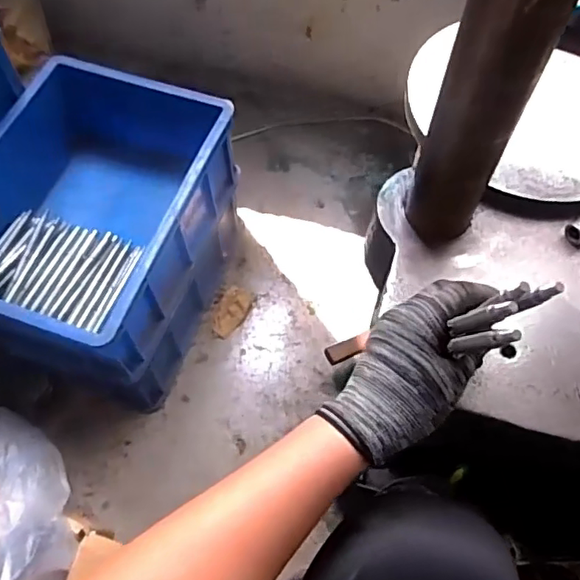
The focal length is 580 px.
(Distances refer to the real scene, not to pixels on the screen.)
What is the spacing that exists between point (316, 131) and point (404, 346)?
0.84 metres

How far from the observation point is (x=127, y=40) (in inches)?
47.20

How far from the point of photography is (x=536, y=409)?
46.5cm

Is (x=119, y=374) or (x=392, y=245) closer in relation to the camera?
(x=392, y=245)

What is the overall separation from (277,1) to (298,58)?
0.363ft

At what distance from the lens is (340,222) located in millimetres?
1104

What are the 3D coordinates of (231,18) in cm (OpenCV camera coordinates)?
(-11.0, -51.6, 110.8)

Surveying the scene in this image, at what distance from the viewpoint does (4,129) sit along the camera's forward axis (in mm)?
819

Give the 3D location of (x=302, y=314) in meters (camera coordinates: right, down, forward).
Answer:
(0.022, 0.042, 0.989)

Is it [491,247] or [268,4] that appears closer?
[491,247]

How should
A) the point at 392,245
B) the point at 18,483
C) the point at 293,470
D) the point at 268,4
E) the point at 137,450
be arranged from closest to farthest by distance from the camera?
the point at 293,470, the point at 392,245, the point at 18,483, the point at 137,450, the point at 268,4

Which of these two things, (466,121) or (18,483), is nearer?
(466,121)

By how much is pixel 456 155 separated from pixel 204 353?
605 mm

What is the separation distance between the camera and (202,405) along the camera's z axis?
2.991 feet

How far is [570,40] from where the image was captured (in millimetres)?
802

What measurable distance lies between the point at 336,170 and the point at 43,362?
0.64m

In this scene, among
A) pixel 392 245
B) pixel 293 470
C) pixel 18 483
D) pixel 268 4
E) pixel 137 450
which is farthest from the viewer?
pixel 268 4

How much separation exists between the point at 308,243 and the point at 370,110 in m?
0.32

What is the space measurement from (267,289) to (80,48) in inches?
26.52

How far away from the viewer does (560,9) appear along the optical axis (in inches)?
13.25

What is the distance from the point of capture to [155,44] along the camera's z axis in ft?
3.92

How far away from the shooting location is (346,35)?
3.539 feet

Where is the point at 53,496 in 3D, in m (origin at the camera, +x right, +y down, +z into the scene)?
(-0.293, 0.256, 0.726)
